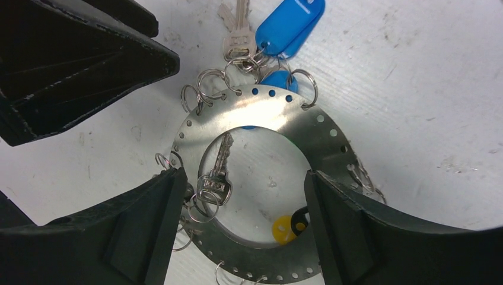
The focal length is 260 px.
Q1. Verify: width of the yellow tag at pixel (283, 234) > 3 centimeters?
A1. Nope

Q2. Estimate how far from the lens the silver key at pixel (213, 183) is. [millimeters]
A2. 192

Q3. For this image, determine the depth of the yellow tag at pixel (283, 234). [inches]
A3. 7.1

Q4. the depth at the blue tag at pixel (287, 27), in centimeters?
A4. 16.2

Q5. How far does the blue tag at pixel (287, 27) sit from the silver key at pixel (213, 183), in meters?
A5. 0.119

